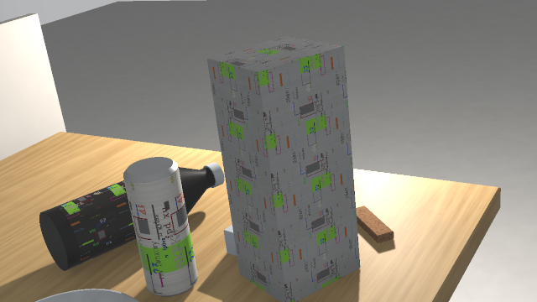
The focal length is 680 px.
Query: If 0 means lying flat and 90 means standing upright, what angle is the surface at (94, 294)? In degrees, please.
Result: 42 deg
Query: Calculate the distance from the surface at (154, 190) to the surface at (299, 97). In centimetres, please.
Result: 16.3 cm
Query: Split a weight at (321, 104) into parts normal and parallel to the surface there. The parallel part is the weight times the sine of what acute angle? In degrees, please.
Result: 90 deg
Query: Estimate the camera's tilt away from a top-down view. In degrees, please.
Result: 68 deg
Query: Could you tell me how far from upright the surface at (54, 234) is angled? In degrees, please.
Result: 1 deg
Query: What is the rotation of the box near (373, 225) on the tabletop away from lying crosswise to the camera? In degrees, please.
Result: 71 deg
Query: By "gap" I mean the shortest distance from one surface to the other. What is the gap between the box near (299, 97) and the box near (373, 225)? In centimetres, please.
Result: 4.6 cm
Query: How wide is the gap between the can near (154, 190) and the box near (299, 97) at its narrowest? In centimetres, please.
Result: 4.3 cm
